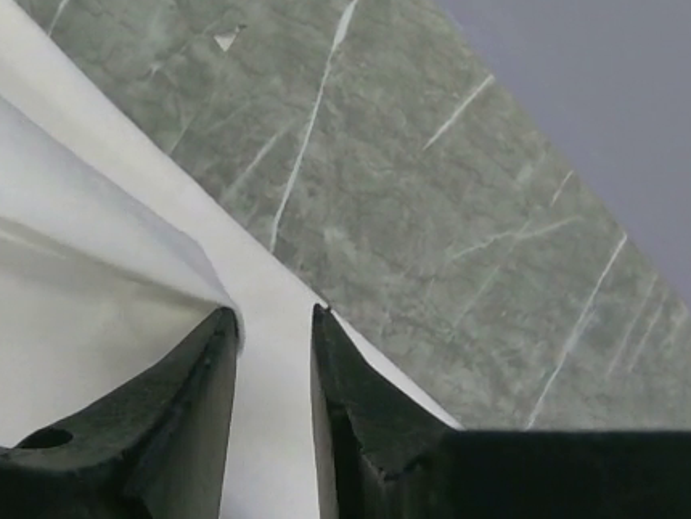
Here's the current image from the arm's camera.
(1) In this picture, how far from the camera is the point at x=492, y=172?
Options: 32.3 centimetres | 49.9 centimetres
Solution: 32.3 centimetres
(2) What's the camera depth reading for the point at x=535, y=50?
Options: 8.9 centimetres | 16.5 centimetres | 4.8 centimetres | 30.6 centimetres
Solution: 30.6 centimetres
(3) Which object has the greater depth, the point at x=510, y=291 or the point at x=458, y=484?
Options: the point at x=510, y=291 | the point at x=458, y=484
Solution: the point at x=510, y=291
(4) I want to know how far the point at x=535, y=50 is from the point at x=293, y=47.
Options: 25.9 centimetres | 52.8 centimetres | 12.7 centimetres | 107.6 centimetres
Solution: 12.7 centimetres
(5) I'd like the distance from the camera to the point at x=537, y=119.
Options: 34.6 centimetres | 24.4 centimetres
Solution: 34.6 centimetres
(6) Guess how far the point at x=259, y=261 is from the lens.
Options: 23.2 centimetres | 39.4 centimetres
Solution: 23.2 centimetres
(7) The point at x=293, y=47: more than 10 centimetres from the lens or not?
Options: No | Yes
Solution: Yes
